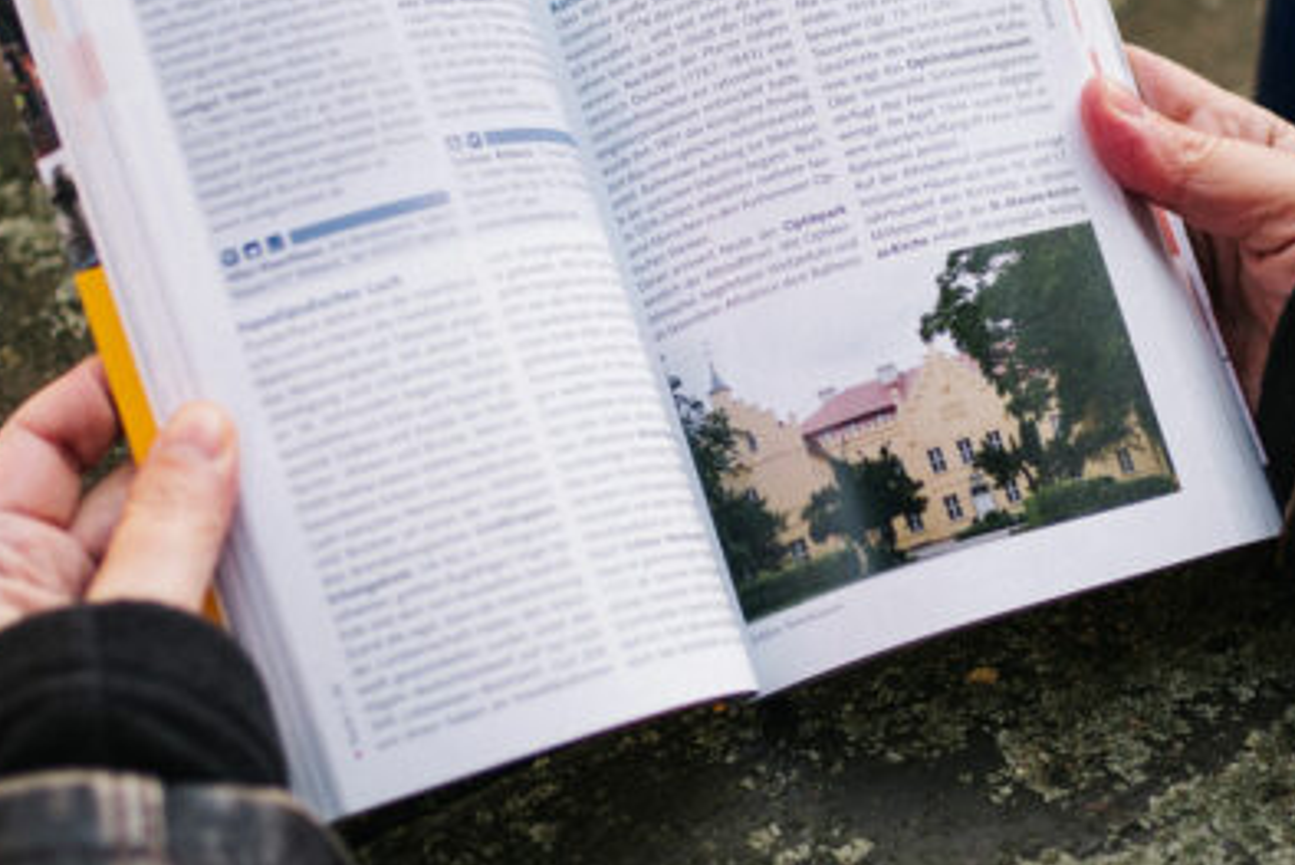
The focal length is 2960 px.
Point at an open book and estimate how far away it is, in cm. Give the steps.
Position in the image: (629, 238)
Edges: (47, 179), (1201, 307)
Apparent span = √((1201 - 47)² + (307 - 179)²) = 1161 px
Actual span ≈ 24.4 cm
Depth = focal length · actual span / apparent span = 2960 · 24.4 / 1161 = 62.2 cm
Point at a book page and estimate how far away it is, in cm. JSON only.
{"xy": [882, 189], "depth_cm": 63.4}
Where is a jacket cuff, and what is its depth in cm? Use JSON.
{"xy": [93, 705], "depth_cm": 54.8}
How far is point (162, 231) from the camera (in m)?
0.602
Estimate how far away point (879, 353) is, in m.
0.628
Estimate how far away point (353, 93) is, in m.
0.613
